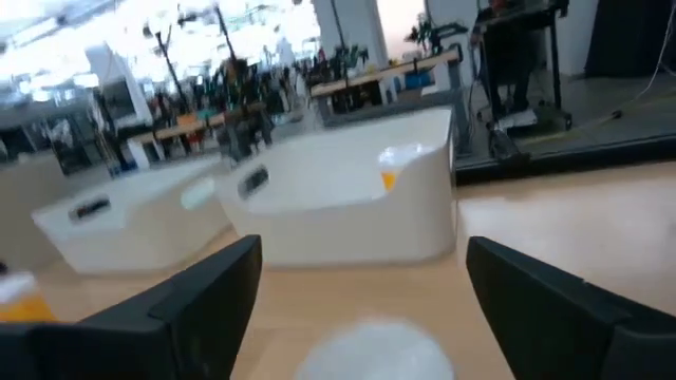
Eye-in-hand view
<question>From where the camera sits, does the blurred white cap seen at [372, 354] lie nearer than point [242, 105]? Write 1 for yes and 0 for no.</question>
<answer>1</answer>
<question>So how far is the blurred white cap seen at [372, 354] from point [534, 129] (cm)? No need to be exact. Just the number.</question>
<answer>303</answer>
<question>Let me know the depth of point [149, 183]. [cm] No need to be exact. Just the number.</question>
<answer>47</answer>
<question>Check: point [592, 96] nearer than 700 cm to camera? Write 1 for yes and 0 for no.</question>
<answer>1</answer>
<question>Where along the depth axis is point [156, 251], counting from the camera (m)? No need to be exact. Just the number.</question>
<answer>0.35</answer>
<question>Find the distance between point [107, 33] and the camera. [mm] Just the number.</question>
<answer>3266</answer>
